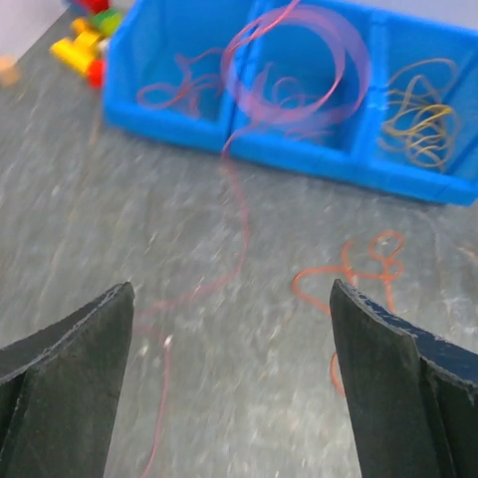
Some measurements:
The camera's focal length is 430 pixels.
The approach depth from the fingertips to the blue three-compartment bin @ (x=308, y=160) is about 32.5 cm.
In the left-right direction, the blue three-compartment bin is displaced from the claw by 8.9 cm right.
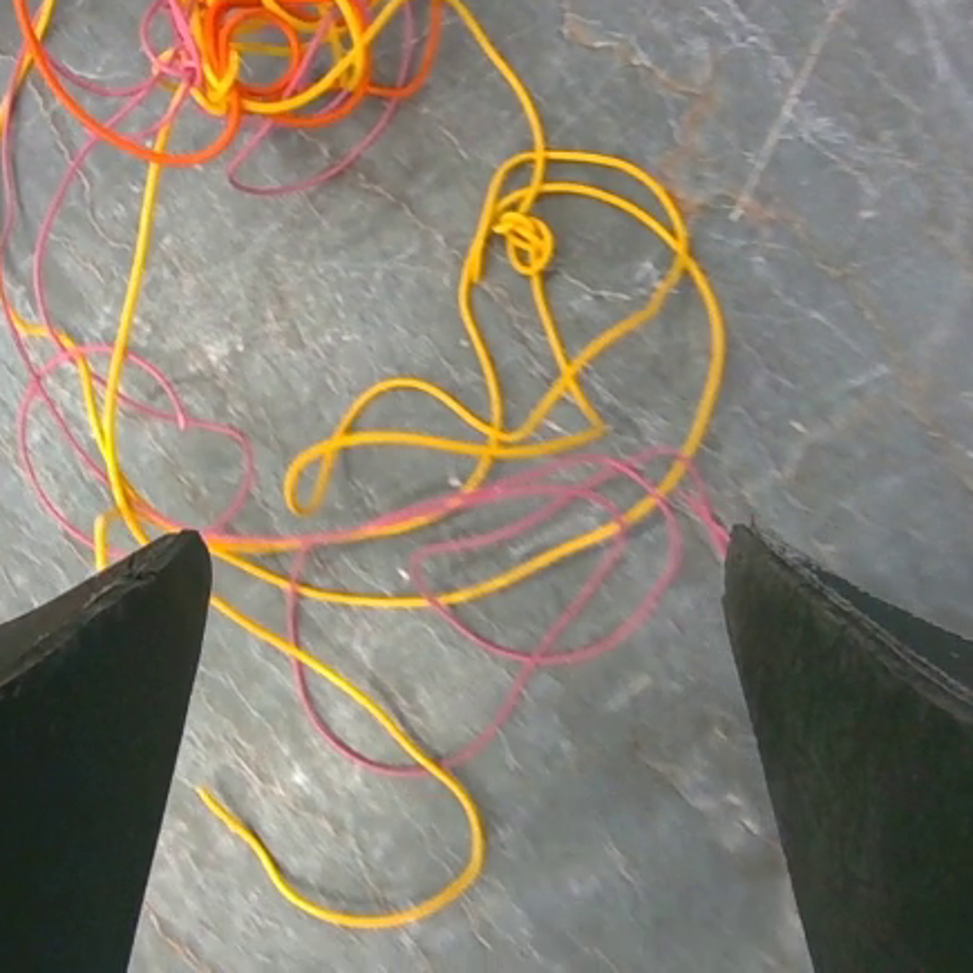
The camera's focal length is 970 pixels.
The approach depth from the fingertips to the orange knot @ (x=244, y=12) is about 14.7 cm.
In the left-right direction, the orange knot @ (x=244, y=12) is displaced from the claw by 5.3 cm left.
